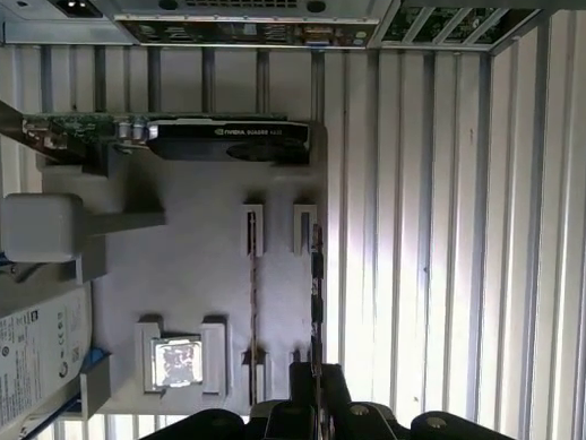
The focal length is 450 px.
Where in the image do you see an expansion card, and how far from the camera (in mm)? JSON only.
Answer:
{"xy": [229, 143], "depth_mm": 249}

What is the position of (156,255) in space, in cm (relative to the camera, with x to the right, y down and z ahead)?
(-9.8, 2.5, 32.0)

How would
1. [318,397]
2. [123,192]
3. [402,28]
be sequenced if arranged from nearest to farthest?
[318,397], [402,28], [123,192]

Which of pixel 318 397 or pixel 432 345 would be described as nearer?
pixel 318 397

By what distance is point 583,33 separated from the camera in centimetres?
32.1

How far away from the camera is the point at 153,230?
1.046 ft

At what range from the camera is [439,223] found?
32.6 centimetres

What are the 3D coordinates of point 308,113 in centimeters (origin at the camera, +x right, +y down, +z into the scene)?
(1.1, -7.5, 32.1)

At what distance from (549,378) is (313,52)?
297 millimetres

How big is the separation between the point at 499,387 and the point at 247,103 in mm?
282

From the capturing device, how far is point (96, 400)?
0.301 meters

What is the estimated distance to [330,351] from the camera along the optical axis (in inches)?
12.89

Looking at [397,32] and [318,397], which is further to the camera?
[397,32]

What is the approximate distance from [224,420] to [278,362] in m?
0.224

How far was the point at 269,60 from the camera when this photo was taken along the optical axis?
0.319m

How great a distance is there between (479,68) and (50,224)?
0.955 feet

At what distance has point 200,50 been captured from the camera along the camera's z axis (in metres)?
0.319

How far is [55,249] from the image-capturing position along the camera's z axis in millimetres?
183
